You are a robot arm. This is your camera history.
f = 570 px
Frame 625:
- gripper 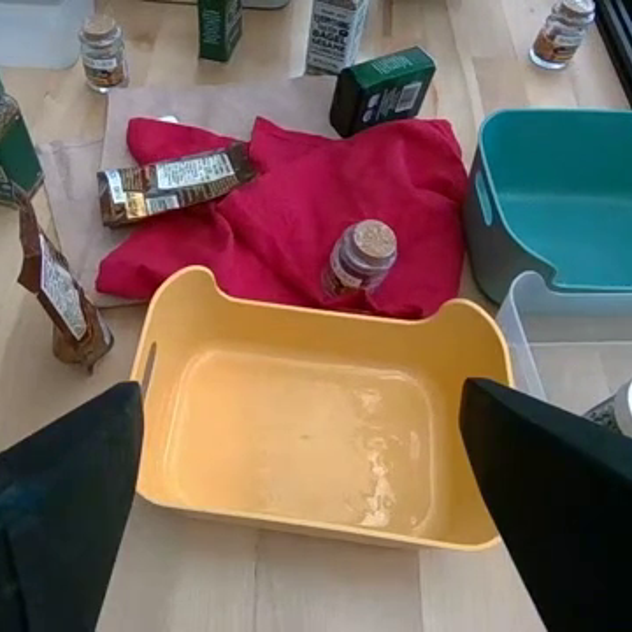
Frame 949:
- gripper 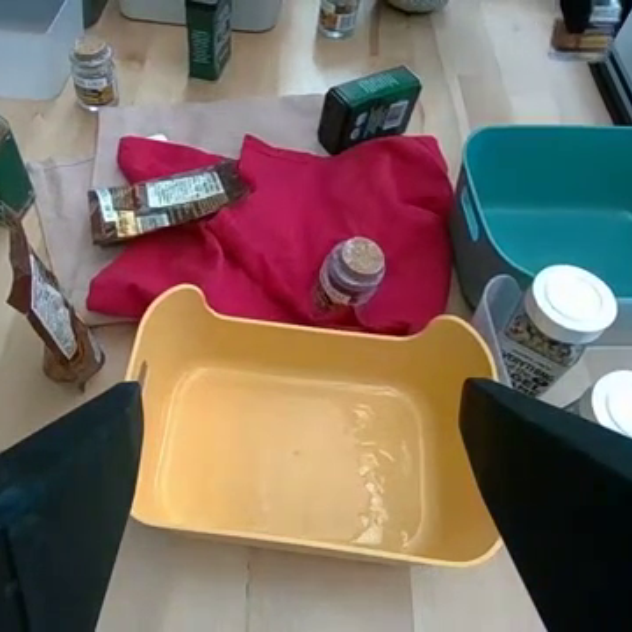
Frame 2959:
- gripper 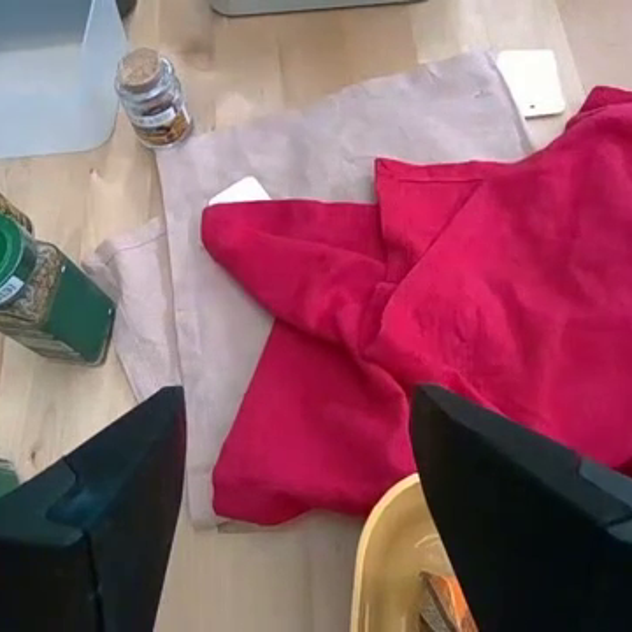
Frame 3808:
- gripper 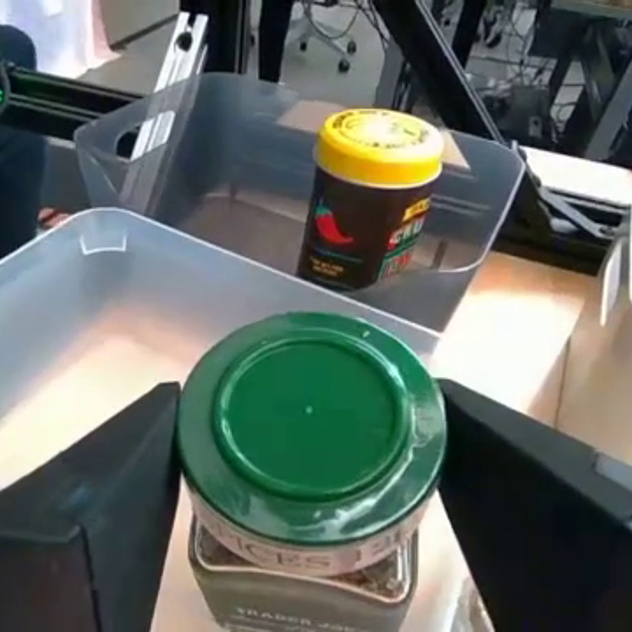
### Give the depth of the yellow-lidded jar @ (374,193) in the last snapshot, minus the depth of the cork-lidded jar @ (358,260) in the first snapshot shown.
-168 mm

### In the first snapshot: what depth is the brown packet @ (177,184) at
450 mm

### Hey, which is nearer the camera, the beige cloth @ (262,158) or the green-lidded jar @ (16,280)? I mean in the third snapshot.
the green-lidded jar

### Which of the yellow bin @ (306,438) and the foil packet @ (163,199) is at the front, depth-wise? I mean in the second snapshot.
the yellow bin

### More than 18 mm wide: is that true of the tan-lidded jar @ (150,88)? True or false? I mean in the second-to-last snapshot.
true

